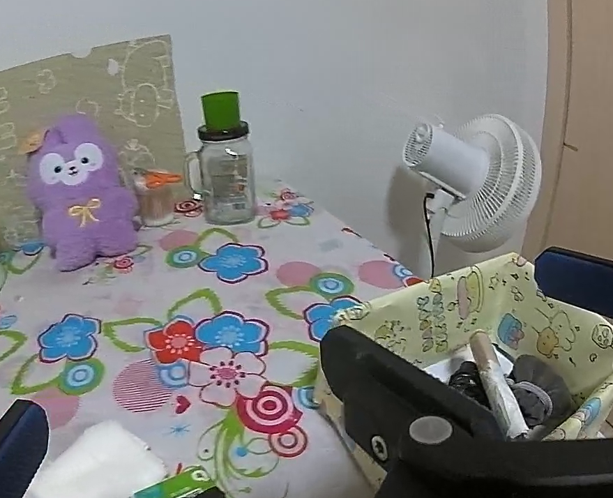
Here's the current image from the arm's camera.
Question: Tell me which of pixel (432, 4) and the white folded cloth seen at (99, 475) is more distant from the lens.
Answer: I think pixel (432, 4).

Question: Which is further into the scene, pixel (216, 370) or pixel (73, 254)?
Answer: It would be pixel (73, 254).

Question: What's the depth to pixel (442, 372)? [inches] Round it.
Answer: Depth: 14 in.

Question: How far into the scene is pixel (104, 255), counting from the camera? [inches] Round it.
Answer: I'd estimate 21 in.

